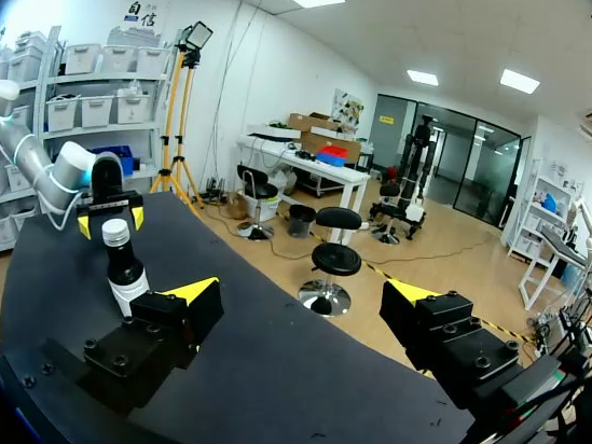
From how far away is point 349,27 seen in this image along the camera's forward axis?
2.14 meters

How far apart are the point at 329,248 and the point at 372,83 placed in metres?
4.78

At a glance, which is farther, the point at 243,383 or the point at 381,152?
the point at 381,152

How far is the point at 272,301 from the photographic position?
0.44 m

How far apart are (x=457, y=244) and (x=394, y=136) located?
3294mm

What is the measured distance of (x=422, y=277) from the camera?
1884mm

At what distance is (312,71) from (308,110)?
660mm

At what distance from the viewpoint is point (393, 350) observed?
1141mm

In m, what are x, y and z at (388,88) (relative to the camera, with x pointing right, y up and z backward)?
(2.285, 3.262, -4.577)

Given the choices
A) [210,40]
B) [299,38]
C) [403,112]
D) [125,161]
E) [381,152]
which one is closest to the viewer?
[125,161]

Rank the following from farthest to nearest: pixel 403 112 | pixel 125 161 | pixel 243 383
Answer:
pixel 403 112, pixel 125 161, pixel 243 383

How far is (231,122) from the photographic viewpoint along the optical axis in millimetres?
2489

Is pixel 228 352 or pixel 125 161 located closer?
pixel 228 352

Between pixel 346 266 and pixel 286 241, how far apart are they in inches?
36.40

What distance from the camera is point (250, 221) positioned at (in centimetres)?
237.6

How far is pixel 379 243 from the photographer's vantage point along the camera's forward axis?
7.909 ft

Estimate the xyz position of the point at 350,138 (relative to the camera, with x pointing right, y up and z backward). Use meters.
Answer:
(0.865, 1.311, -3.339)

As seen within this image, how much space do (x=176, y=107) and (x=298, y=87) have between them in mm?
1884

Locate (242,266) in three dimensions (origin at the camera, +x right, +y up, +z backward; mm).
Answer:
(-128, -107, -525)

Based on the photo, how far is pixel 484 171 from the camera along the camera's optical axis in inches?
140.02

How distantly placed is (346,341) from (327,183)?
10.589 feet

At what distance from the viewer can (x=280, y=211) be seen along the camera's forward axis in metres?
2.72

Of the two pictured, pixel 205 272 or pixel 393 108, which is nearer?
pixel 205 272
